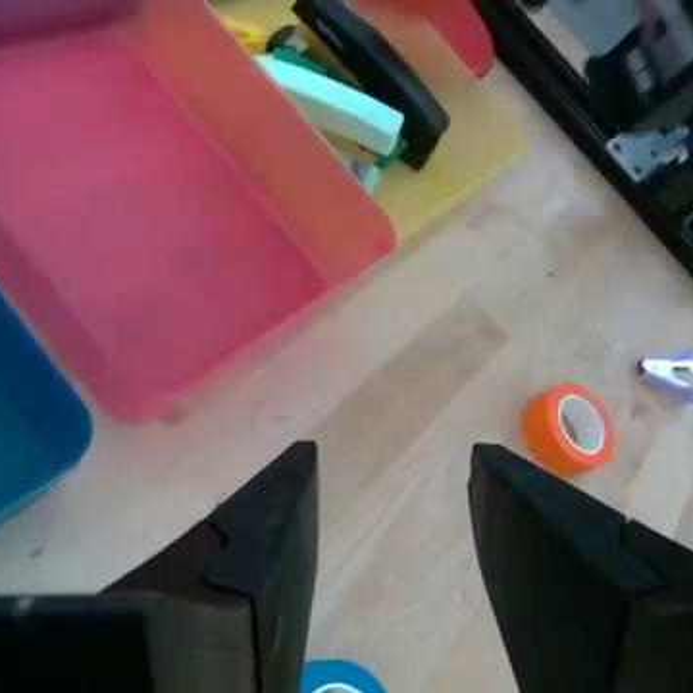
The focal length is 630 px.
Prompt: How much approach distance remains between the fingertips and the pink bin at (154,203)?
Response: Approximately 29.3 centimetres.

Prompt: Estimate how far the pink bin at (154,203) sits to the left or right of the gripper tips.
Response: 12.0 centimetres to the left.

